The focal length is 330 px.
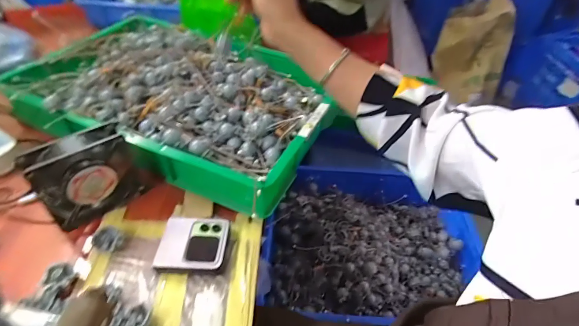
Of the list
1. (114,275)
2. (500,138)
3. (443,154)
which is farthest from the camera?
(114,275)

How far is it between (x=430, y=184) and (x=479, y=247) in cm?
67.5

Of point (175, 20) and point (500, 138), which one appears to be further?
point (175, 20)

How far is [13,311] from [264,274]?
593 mm

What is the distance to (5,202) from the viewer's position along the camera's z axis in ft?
1.683

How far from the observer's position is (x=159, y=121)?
545 millimetres

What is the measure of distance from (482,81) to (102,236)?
8.285 ft

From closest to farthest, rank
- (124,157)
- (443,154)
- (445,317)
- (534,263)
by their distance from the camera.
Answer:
(534,263)
(445,317)
(443,154)
(124,157)

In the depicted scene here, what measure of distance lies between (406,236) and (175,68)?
2.652ft

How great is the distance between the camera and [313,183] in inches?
45.35

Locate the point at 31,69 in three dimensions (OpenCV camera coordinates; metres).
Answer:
(-0.489, -0.177, 0.633)

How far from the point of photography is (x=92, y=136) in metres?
0.459

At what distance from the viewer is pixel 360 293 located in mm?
827

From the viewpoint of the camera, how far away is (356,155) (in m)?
1.287

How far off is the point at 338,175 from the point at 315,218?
0.175 m

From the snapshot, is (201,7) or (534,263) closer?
(534,263)

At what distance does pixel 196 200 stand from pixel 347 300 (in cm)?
50.1

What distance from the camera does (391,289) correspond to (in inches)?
33.86

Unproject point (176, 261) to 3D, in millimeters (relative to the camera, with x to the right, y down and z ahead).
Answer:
(-145, 125, 427)

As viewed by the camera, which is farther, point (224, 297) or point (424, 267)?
point (424, 267)

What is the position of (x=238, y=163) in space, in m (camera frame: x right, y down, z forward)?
(-0.080, 0.000, 0.529)

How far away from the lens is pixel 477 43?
2477 mm

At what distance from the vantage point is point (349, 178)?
115.3cm
